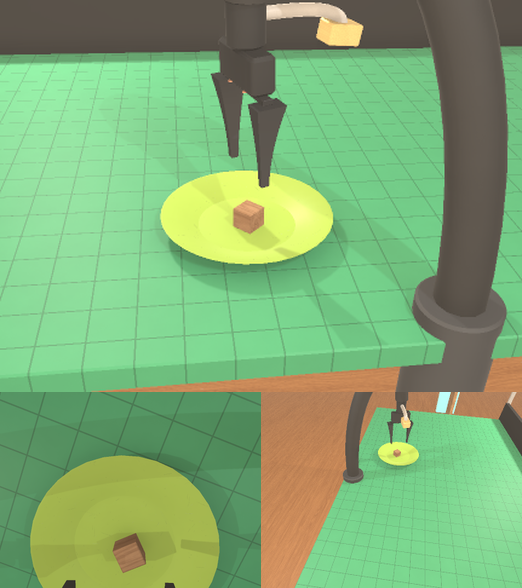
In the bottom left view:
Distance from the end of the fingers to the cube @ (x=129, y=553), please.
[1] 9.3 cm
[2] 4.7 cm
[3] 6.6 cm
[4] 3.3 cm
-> 2
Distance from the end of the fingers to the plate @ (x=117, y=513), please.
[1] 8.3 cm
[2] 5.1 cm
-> 1
